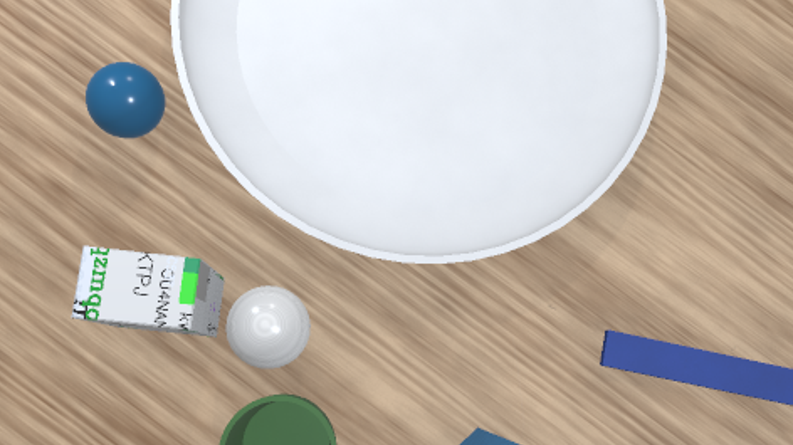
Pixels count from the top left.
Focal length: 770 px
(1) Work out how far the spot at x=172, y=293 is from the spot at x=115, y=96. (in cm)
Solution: 11.6 centimeters
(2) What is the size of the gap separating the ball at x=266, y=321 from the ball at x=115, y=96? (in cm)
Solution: 10.2 centimeters
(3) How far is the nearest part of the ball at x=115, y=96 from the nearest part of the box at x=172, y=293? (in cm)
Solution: 6.7 centimeters
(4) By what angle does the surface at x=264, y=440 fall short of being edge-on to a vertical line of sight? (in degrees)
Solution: 90°
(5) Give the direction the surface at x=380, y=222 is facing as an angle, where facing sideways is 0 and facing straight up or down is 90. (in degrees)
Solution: 64°
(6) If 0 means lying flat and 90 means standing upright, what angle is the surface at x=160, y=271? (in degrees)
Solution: 0°
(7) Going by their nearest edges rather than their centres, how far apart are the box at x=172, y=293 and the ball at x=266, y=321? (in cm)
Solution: 0.7 centimeters
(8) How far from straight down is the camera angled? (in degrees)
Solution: 12°
